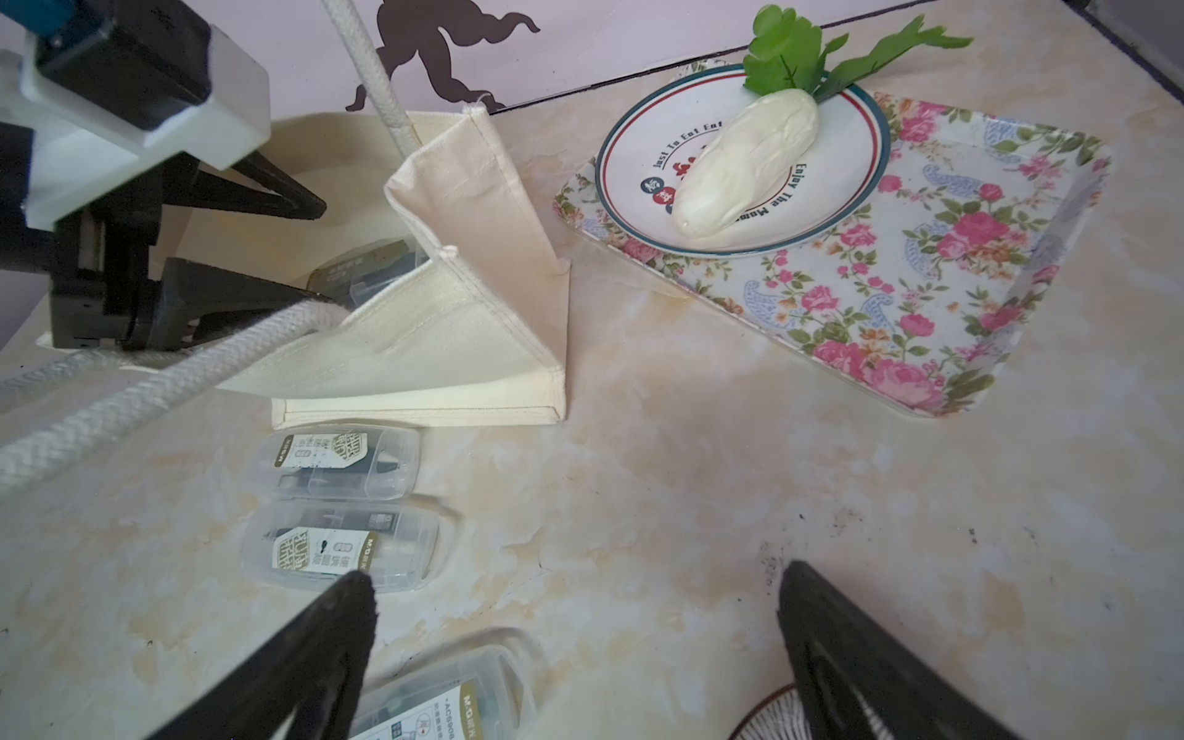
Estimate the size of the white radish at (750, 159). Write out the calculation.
Actual size: about 12.4 cm
Opposite edges: (683, 233), (809, 95)
Size in pixels = sqrt((809 - 683)^2 + (233 - 95)^2) = 187 px
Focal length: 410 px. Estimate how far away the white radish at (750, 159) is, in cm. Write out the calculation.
Distance from the camera = focal length * actual size / size in pixels = 410 * 12.4 / 187 = 27.2 cm
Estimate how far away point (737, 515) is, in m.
0.217
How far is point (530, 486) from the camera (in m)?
0.252
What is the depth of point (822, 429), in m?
0.227
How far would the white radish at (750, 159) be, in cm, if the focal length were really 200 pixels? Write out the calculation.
Distance from the camera = focal length * actual size / size in pixels = 200 * 12.4 / 187 = 13.3 cm
